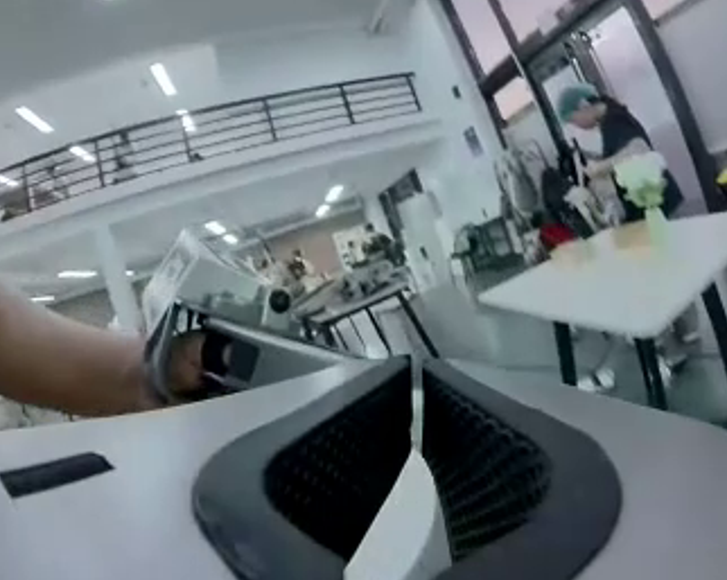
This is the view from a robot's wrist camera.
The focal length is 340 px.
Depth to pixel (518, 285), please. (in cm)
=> Roughly 104.7 cm.
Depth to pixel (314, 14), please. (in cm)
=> Roughly 409.8 cm.
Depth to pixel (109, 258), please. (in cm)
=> Roughly 392.4 cm.
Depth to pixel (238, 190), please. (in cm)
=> Roughly 437.6 cm.
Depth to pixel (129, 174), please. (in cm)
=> Roughly 416.8 cm.
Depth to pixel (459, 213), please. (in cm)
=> Roughly 492.0 cm.
